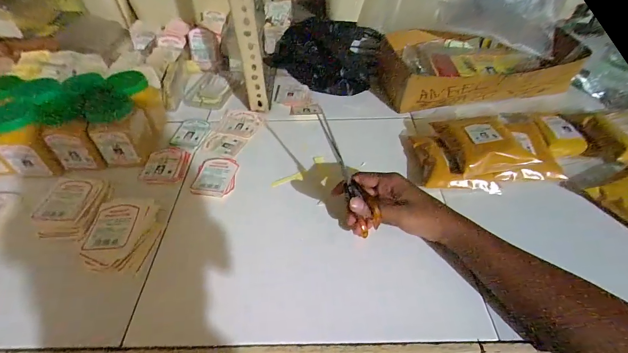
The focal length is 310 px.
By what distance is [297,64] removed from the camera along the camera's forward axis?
2.331ft

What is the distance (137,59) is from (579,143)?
0.815 metres

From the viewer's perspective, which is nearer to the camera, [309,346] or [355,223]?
[309,346]

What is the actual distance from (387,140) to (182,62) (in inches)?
19.01

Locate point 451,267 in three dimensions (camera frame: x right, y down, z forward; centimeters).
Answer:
(16.9, 11.3, 38.4)

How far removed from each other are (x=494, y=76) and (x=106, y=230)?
0.690m

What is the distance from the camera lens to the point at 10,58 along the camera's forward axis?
2.129 ft

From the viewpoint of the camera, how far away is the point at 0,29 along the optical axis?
0.612 m

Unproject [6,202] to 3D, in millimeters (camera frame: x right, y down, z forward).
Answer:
(-442, 37, 447)

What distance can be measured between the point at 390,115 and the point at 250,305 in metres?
0.421

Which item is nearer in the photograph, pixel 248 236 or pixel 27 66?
pixel 248 236

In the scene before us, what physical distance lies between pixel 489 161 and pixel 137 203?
1.637ft

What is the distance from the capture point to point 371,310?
0.435 meters

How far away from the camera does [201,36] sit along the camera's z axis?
679 millimetres

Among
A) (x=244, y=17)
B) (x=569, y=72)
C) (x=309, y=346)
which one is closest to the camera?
(x=309, y=346)

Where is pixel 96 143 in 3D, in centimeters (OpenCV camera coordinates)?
(-33.9, -5.1, 48.3)

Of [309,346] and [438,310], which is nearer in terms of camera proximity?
[309,346]

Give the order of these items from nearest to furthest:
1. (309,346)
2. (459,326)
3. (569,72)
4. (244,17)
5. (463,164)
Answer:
1. (309,346)
2. (459,326)
3. (463,164)
4. (244,17)
5. (569,72)

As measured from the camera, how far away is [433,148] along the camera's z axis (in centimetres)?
49.5

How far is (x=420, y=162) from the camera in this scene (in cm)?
49.8

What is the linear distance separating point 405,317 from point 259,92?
45.1 cm

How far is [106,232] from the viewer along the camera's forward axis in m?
0.413

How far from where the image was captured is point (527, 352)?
1.048ft
